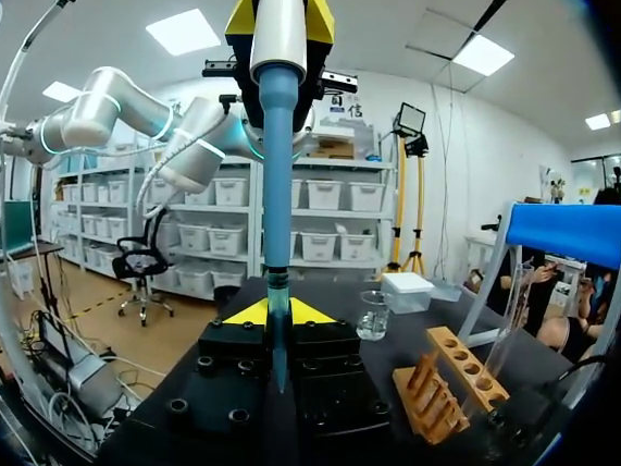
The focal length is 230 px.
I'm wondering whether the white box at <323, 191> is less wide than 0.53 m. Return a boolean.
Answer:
true
